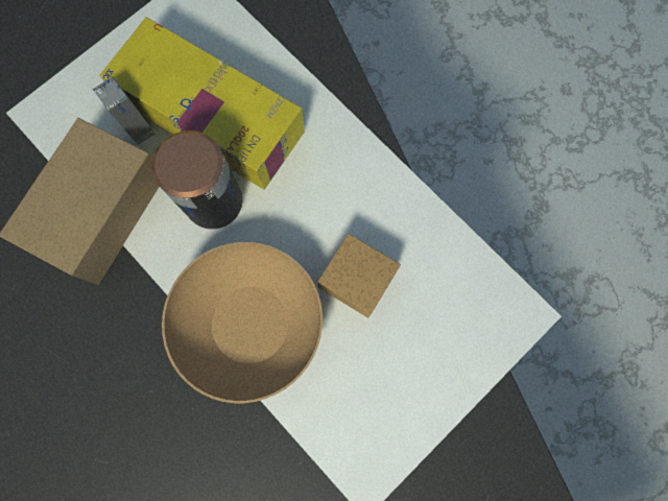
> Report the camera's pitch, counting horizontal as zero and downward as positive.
78°.
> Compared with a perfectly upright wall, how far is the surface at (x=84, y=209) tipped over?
90°.
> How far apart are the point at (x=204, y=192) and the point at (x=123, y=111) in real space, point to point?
6 in.
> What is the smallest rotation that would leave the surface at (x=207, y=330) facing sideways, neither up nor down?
53°.
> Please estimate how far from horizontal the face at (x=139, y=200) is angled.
90°.
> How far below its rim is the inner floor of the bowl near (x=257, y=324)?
2 in.
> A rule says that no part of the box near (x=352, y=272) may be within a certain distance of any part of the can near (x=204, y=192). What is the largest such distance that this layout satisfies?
5 in.
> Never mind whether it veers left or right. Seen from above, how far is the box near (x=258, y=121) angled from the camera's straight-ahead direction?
59°.
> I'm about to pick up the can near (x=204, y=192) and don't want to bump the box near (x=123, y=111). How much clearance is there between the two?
3 in.
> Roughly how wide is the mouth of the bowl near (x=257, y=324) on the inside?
6 in.
